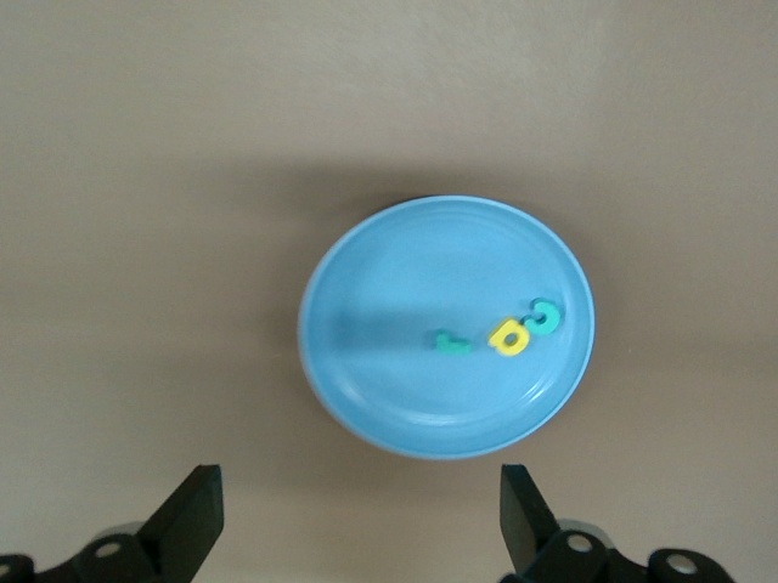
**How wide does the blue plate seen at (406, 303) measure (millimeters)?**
197 millimeters

